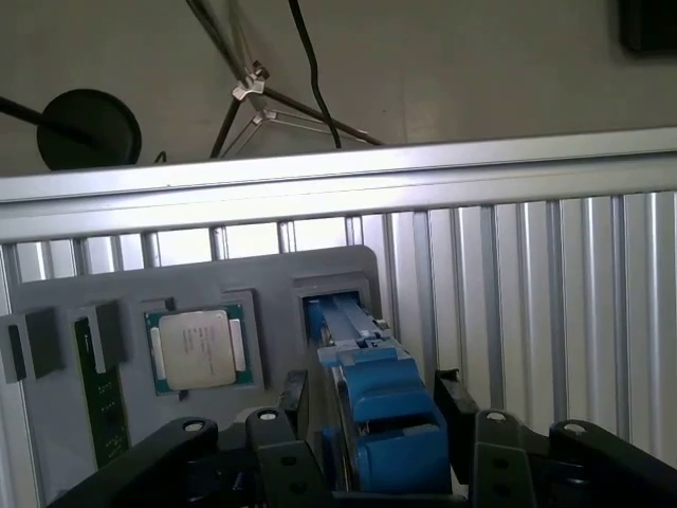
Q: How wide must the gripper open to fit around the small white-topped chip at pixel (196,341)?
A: roughly 3.9 centimeters
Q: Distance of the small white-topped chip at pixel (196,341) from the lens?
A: roughly 23.2 centimeters
